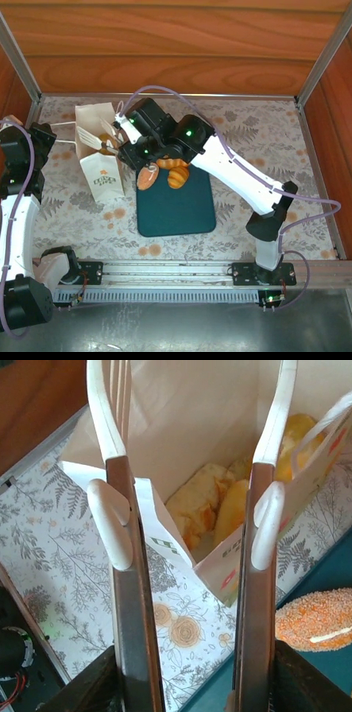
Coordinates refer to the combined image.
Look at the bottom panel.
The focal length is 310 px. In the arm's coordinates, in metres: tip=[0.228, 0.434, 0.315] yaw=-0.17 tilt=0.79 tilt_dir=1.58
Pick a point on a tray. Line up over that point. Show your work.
Tray: at (348, 547)
Going straight down, the gripper lands at: (239, 650)
Offset right in the picture ~ 0.141 m
Offset up in the picture ~ 0.118 m
Picture right, in the arm's axes = (cos(yaw), sin(yaw)) = (cos(-0.17), sin(-0.17)) = (0.986, -0.169)
Picture up, in the arm's axes = (-sin(yaw), cos(yaw)) = (0.169, 0.986)
Move = offset right * picture right + offset up * picture up = 0.141 * (0.986, -0.169) + 0.118 * (0.169, 0.986) = (0.159, 0.093) m
Goal = tip + move = (0.228, 0.434) + (0.159, 0.093) = (0.387, 0.527) m
Length of the move = sqrt(0.159**2 + 0.093**2) = 0.184 m
Lined up before moving (within 0.02 m)? 0.184 >= 0.02, so no
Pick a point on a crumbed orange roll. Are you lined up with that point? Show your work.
Crumbed orange roll: at (324, 618)
Going straight down, the gripper lands at: (239, 650)
Offset right in the picture ~ 0.092 m
Offset up in the picture ~ 0.030 m
Picture right, in the arm's axes = (cos(yaw), sin(yaw)) = (cos(-0.17), sin(-0.17)) = (0.986, -0.169)
Picture up, in the arm's axes = (-sin(yaw), cos(yaw)) = (0.169, 0.986)
Move = offset right * picture right + offset up * picture up = 0.092 * (0.986, -0.169) + 0.030 * (0.169, 0.986) = (0.096, 0.014) m
Goal = tip + move = (0.228, 0.434) + (0.096, 0.014) = (0.324, 0.448) m
Length of the move = sqrt(0.096**2 + 0.014**2) = 0.097 m
Lined up (within 0.02 m)? 0.097 >= 0.02, so no
